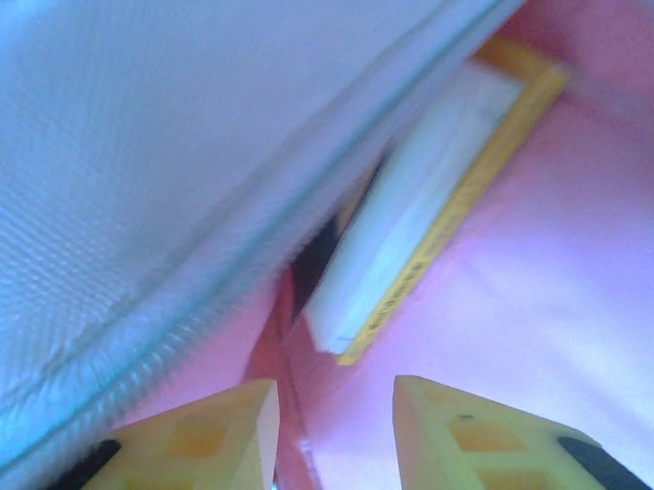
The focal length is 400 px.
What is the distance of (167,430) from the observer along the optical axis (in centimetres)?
6.9

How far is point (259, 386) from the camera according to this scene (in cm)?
8.4

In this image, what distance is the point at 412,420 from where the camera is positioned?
74 millimetres

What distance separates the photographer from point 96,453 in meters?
0.060

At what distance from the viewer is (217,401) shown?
0.256 ft

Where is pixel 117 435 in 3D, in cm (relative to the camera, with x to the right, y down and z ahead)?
(-3.5, 3.1, 6.6)

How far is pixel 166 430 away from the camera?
0.225ft

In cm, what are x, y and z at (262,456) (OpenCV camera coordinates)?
(-1.2, 3.9, 7.6)

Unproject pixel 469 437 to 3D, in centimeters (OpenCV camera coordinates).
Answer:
(2.5, 3.3, 7.0)

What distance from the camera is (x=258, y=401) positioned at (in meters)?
0.077

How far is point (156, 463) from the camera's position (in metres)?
0.059

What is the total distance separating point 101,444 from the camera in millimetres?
63

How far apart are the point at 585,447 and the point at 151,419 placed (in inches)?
2.78
